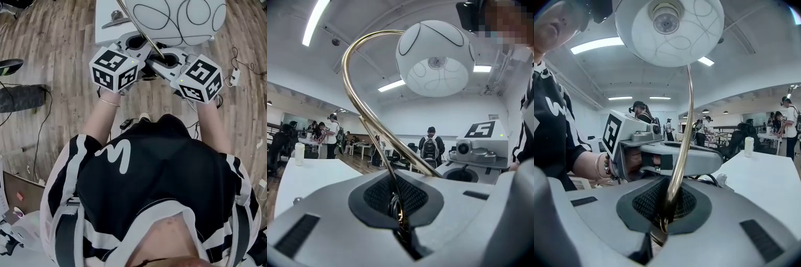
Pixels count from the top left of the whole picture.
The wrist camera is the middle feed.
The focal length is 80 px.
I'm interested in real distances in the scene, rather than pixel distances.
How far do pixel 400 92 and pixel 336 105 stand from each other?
2.653 meters

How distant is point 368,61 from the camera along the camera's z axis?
1.511 meters

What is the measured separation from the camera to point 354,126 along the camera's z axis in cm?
517.9

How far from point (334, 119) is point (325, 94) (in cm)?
106.5

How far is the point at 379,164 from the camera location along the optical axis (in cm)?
318.6

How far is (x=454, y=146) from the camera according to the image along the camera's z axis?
8.208 feet

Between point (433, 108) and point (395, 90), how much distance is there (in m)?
1.771

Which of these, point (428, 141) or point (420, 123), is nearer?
point (428, 141)

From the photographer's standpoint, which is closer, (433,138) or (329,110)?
(433,138)

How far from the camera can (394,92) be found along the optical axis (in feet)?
10.644

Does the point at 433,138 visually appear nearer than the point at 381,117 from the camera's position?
Yes

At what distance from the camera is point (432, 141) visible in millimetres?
1594

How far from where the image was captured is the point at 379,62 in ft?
6.416

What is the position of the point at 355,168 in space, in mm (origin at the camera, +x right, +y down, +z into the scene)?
(-1646, 1298, 2504)

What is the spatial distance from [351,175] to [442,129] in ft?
10.273

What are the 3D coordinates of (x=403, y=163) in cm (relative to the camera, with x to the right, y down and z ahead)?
(11.8, 115.9, 288.9)

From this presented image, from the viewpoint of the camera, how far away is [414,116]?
3.417 m
